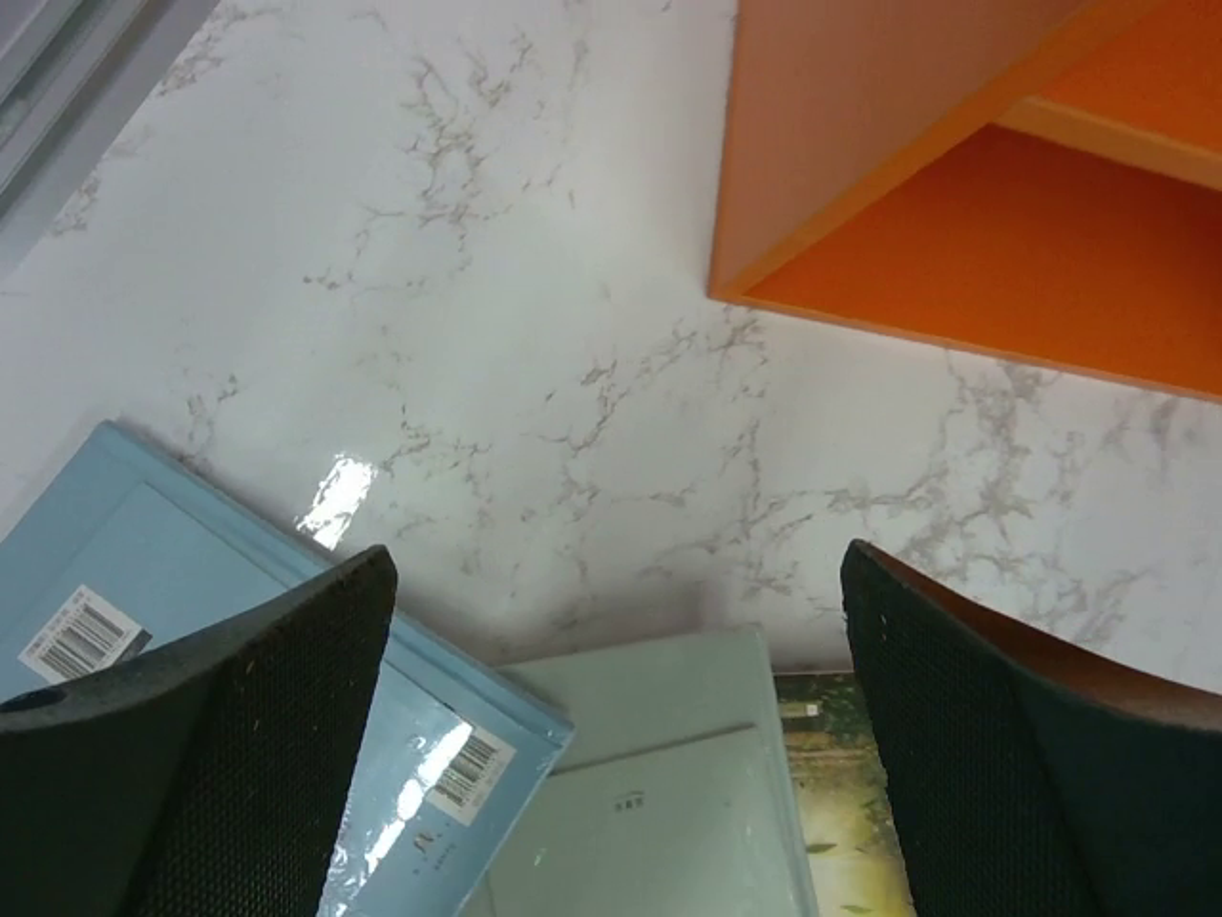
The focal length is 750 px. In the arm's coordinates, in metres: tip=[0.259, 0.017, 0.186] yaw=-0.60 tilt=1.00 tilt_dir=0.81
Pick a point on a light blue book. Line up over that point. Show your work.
Light blue book: pixel (128, 554)
Where the gripper would land: (514, 544)
Error right in the picture ≈ -0.148 m
Error up in the picture ≈ -0.003 m
Picture right, in the arm's axes = (cos(yaw), sin(yaw)) = (cos(-0.60), sin(-0.60)) = (0.825, -0.565)
Picture up, in the arm's axes = (-sin(yaw), cos(yaw)) = (0.565, 0.825)
Move = error right * picture right + error up * picture up = -0.148 * (0.825, -0.565) + (-0.003) * (0.565, 0.825) = (-0.124, 0.081) m
New position = tip + move = (0.259, 0.017) + (-0.124, 0.081) = (0.135, 0.098) m
Distance to move = sqrt((-0.124)^2 + 0.081^2) = 0.148 m
Lined up already (within 0.02 m)? 0.148 >= 0.02, so no
